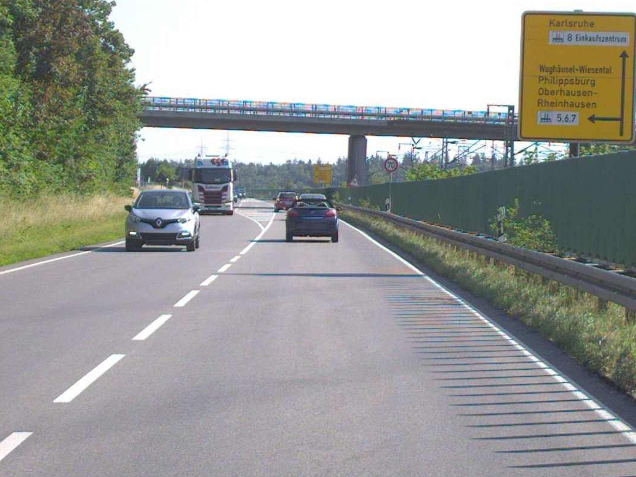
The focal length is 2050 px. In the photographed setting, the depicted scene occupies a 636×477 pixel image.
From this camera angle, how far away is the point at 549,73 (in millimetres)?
39787

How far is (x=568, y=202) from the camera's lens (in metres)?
28.4

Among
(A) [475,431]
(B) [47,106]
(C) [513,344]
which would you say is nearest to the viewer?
(A) [475,431]

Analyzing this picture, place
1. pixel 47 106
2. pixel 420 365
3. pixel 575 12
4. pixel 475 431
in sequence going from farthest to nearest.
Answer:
1. pixel 47 106
2. pixel 575 12
3. pixel 420 365
4. pixel 475 431

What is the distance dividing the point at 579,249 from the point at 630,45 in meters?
13.6

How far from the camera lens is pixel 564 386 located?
16.2 meters

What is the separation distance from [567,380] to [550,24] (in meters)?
23.8

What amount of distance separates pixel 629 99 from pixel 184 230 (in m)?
16.5

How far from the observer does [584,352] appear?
19789mm

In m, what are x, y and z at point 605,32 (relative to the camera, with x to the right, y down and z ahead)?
(5.55, -3.96, 39.61)

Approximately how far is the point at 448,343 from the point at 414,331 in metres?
1.52

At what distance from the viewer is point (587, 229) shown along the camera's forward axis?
85.2 feet

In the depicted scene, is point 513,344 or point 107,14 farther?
point 107,14

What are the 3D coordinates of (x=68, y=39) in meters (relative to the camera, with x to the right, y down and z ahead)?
(-9.15, -7.23, 75.37)

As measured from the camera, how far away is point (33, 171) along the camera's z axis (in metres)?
71.8

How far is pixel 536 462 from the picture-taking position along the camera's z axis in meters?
11.7

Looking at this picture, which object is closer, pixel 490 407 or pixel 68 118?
pixel 490 407

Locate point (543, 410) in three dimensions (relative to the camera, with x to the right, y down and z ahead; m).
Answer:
(1.59, 1.20, 14.46)

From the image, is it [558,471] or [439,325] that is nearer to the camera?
[558,471]

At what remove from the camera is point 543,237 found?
2833 cm

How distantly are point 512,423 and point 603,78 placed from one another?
26.9m

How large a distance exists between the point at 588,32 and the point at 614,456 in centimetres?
2836

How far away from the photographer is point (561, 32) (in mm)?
39756
